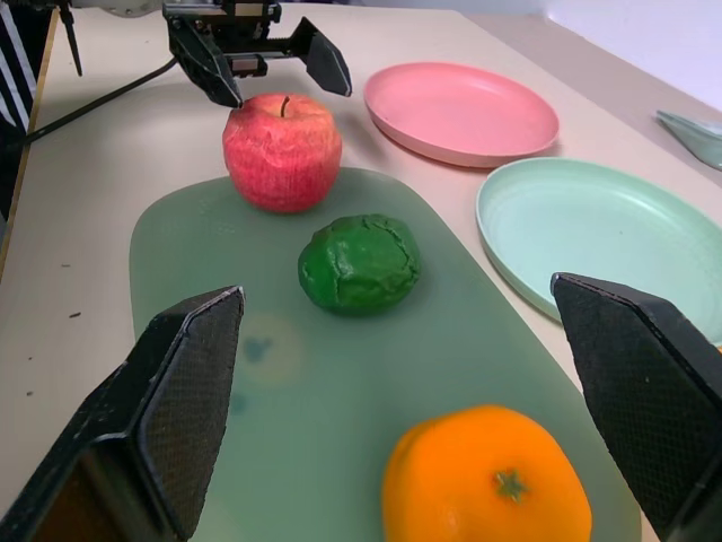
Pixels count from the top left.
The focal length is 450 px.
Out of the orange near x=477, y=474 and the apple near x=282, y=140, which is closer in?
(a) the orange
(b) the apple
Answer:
(a)
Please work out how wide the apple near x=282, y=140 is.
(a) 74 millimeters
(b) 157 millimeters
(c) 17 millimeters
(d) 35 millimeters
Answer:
(a)
